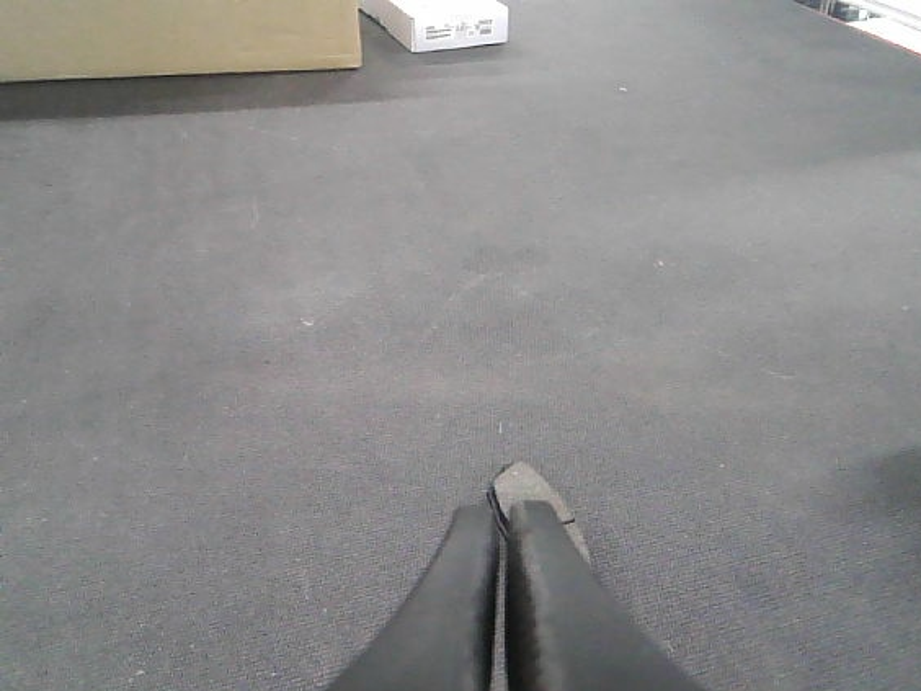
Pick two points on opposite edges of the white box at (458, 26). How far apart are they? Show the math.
Real size ≈ 17.4 cm
Opposite edges: (382, 26), (507, 26)
Apparent size = 507 - 382 = 125 px
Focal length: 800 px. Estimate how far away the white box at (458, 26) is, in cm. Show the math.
Distance from the camera = focal length × real size / apparent size = 800 × 17.4 / 125 = 111.4 cm
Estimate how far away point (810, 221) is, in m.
0.711
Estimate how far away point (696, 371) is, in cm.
52.9
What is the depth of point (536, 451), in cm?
46.3
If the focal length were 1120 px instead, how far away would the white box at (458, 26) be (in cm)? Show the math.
Distance from the camera = focal length × real size / apparent size = 1120 × 17.4 / 125 = 155.9 cm
